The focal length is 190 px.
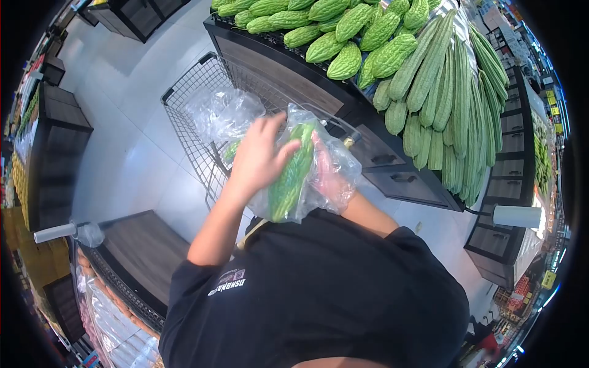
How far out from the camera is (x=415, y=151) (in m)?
0.49

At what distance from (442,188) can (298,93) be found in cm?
81.8

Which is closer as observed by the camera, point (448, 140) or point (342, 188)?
point (342, 188)

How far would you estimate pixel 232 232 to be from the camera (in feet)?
1.04

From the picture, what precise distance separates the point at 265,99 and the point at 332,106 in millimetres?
311

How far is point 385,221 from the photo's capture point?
371mm

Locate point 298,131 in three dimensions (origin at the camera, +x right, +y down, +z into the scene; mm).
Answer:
(20, -101, 362)

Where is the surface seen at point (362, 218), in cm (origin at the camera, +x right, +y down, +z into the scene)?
(15.4, 7.4, 36.5)

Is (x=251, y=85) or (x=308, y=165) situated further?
(x=251, y=85)

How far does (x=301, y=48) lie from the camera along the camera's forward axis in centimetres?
53.0

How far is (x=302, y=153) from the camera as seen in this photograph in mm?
354

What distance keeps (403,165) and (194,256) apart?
0.92 m

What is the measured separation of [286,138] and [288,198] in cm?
11.9

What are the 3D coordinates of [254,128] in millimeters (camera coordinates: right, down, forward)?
(-58, -91, 307)

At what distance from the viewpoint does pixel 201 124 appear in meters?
0.90

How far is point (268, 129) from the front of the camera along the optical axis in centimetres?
30.1

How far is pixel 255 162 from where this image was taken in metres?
0.29

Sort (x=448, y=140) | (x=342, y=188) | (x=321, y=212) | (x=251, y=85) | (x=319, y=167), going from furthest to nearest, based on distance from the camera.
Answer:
(x=251, y=85), (x=448, y=140), (x=321, y=212), (x=342, y=188), (x=319, y=167)

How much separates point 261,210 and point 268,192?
42mm

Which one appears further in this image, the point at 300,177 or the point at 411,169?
the point at 411,169

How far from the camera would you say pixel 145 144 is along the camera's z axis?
4.222 ft

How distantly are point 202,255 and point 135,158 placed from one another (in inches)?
66.83

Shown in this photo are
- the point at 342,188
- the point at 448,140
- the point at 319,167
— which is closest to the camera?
the point at 319,167
